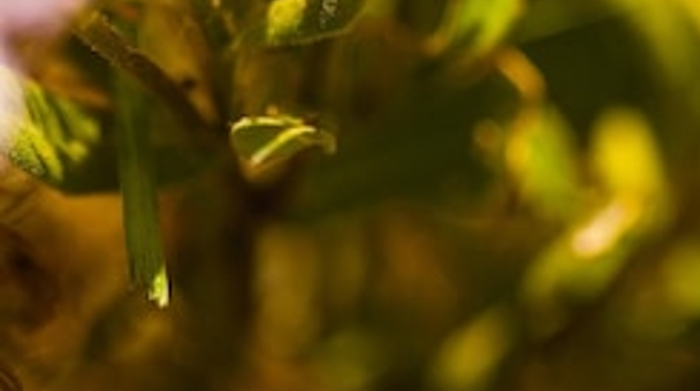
Prompt: Along the viewing direction, how far away is the green leaf near <141, 192>?
Response: 248 mm.

